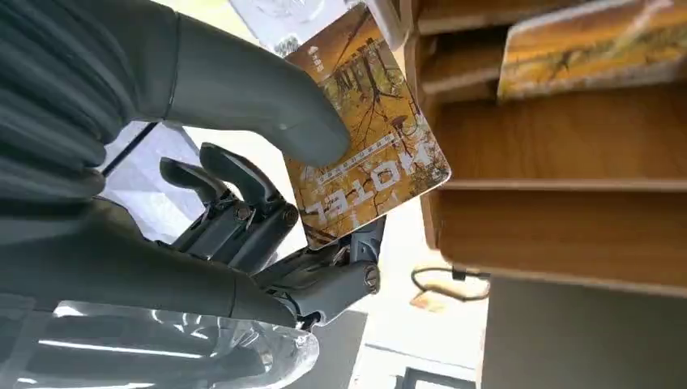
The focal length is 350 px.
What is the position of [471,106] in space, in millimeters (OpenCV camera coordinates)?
(59, -42, 163)

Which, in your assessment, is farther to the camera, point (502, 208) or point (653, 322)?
point (653, 322)

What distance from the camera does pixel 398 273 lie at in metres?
0.459

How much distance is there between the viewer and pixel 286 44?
21.3cm

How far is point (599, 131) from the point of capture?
0.130 metres

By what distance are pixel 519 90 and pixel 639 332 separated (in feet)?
0.628

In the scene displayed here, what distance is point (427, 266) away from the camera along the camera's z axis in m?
0.422

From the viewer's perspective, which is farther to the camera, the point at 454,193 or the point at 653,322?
the point at 653,322

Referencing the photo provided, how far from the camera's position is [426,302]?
0.497m

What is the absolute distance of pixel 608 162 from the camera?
119 millimetres

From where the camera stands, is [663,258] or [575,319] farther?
[575,319]

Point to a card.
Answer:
[368, 138]

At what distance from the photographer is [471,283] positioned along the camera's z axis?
1.351 ft

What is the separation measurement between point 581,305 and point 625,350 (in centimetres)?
3.9

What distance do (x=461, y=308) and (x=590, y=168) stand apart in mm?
405

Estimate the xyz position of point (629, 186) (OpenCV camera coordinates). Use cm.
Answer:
(9.3, -0.3, 11.3)

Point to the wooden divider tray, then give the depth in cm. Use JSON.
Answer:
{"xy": [560, 138], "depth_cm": 13.4}

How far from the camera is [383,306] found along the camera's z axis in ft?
1.830

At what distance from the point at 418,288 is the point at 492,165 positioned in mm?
370
